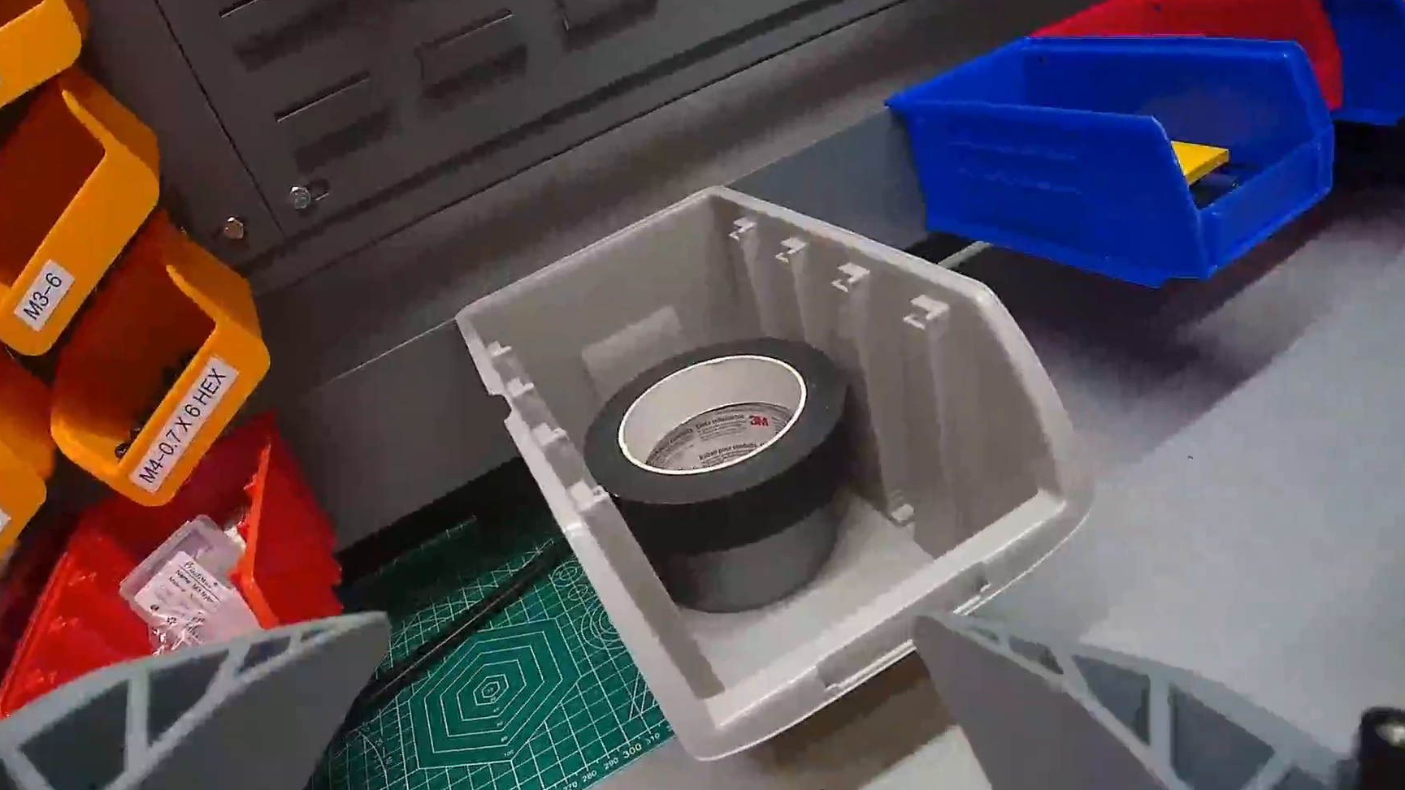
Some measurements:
**Question:** In this wrist photo, which way must the blue bin located at (1047, 135) be shifted sideways to sit at the horizontal centre?
**Answer:** Left.

**Question:** Does the blue bin located at (1047, 135) come in wider than 500 mm? True or false?
**Answer:** False.

